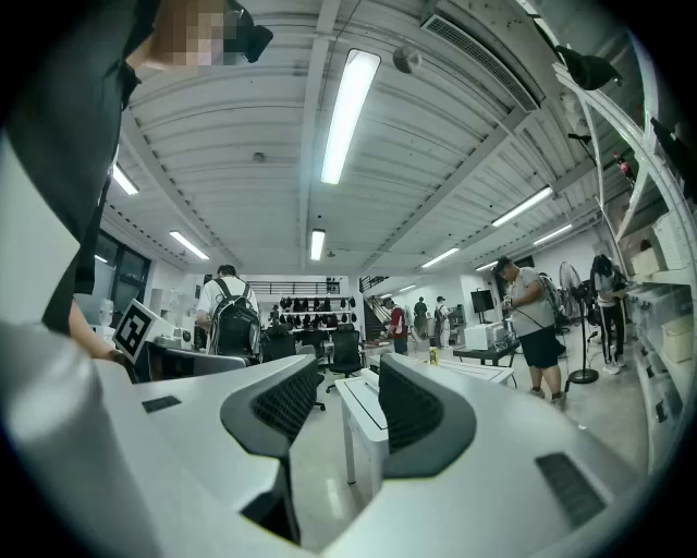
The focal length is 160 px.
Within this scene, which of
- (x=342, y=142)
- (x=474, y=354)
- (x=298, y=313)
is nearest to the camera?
(x=342, y=142)

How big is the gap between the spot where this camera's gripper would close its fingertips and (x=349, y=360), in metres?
3.011

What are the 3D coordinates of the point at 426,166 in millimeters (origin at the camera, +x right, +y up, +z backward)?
(1001, 1427, -1754)

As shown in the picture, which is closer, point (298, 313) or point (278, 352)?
point (278, 352)

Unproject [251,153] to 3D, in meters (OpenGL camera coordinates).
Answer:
(-1.081, 1.377, -1.400)

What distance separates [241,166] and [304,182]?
82.7 cm

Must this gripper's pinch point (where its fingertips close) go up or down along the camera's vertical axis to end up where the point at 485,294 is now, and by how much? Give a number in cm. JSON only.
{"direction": "down", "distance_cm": 51.4}

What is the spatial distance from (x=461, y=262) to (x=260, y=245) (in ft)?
18.554

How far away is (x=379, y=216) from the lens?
2.810 metres

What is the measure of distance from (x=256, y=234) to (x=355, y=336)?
9.144 ft

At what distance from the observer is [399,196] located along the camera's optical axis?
7.670 ft

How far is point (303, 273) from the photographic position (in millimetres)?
4527

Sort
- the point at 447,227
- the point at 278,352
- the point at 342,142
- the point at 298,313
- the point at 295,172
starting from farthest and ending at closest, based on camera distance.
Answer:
1. the point at 298,313
2. the point at 447,227
3. the point at 278,352
4. the point at 295,172
5. the point at 342,142

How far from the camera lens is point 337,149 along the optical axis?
1.196 meters

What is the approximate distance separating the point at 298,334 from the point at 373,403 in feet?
10.770

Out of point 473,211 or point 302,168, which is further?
point 473,211

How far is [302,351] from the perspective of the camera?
2.533 m

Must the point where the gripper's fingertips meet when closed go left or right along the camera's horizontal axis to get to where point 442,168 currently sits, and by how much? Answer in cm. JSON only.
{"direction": "right", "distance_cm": 125.6}

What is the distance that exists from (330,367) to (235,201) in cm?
299.0

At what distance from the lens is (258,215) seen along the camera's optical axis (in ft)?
8.050

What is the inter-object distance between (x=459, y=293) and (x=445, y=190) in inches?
136.73

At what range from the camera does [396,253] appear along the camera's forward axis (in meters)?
4.231

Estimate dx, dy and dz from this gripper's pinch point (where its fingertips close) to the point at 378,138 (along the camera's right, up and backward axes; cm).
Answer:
(32.6, 152.7, -132.1)

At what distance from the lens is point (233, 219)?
2434 mm

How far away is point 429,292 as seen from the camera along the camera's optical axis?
508.6cm

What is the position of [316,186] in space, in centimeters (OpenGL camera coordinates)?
(-44.0, 123.6, -205.6)

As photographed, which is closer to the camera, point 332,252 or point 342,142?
point 342,142
